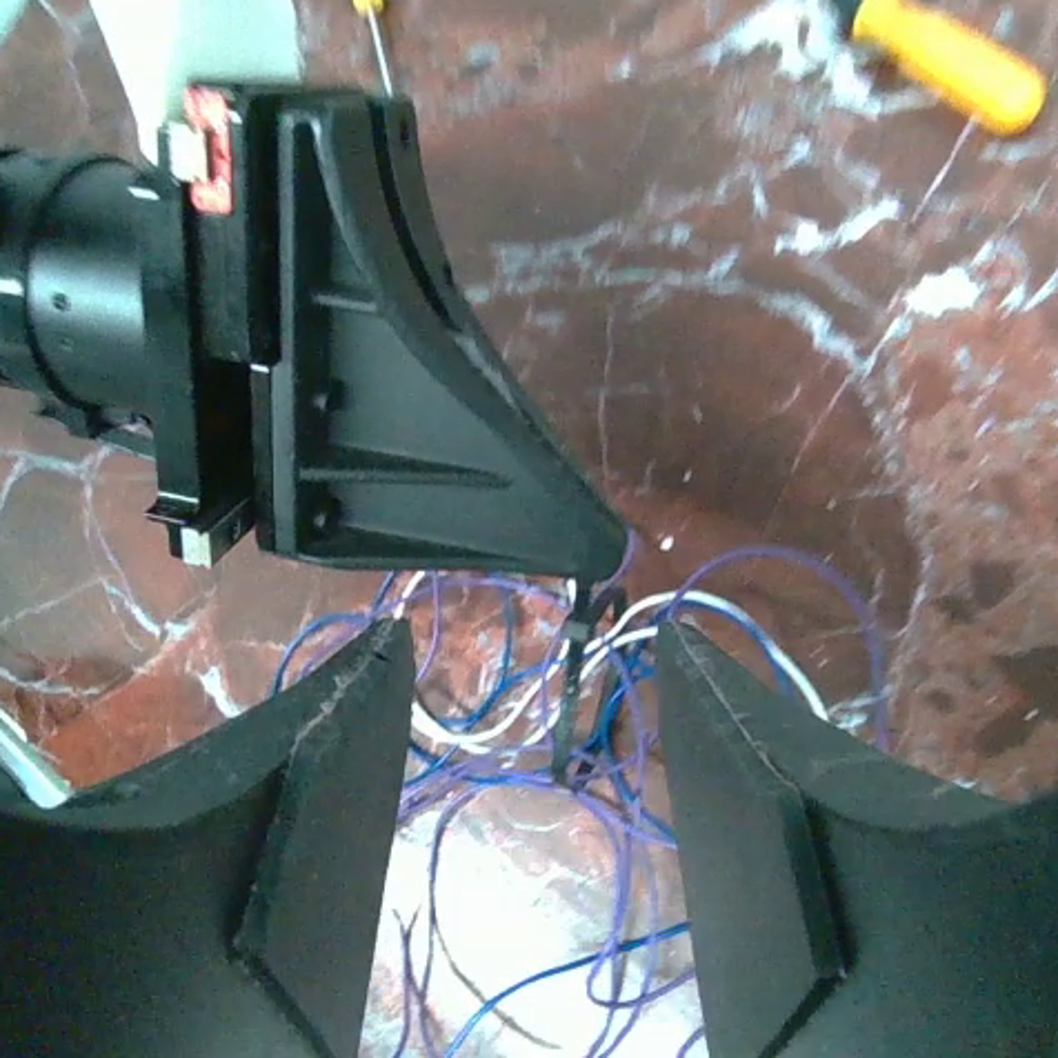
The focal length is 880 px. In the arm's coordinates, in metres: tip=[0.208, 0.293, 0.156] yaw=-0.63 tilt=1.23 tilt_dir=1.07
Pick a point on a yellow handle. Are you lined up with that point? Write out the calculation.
Yellow handle: pixel (974, 74)
Spot straight below the gripper: (686, 725)
Offset right in the image ≈ 0.114 m
Offset up in the image ≈ 0.207 m
Image right, in the arm's axes = (cos(yaw), sin(yaw)) = (cos(-0.63), sin(-0.63)) = (0.808, -0.589)
Image up, in the arm's axes = (-sin(yaw), cos(yaw)) = (0.589, 0.808)
Move = offset right * image right + offset up * image up = 0.114 * (0.808, -0.589) + 0.207 * (0.589, 0.808) = (0.214, 0.100) m
Target = tip + move = (0.208, 0.293) + (0.214, 0.100) = (0.422, 0.393) m
Distance to move = sqrt(0.214^2 + 0.100^2) = 0.236 m
Lined up (within 0.02 m)? 0.236 >= 0.02, so no
